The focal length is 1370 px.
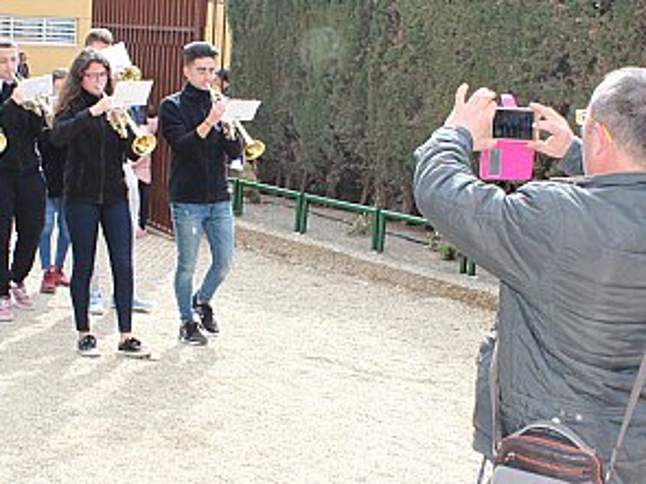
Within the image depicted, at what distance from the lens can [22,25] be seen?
1118 inches

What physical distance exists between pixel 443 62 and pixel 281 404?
221 inches

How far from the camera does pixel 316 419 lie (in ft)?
23.2

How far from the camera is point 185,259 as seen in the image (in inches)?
333

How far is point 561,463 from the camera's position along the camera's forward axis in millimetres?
3170

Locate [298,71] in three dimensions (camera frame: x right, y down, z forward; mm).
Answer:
(-256, -1810, 14480)

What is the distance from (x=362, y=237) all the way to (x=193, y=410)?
6072 millimetres

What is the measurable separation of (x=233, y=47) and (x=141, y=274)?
510cm

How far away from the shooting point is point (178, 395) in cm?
740

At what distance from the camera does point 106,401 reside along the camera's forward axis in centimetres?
720

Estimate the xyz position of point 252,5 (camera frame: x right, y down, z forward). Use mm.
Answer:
(-784, -2643, 15247)

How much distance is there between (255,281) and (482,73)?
2.69 metres

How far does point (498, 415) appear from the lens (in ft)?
11.1

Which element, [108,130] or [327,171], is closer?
[108,130]

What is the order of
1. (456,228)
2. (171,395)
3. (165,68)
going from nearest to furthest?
(456,228) → (171,395) → (165,68)

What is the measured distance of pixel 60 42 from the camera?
28.9 metres

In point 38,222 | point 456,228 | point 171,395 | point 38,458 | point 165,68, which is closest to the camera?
point 456,228

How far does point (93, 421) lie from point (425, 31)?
666 centimetres

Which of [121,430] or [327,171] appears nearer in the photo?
[121,430]

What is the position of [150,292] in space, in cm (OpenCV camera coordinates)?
(-133, 39, 1048)

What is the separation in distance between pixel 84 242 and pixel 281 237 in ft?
15.9

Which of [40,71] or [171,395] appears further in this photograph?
[40,71]

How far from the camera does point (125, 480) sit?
5.91 metres
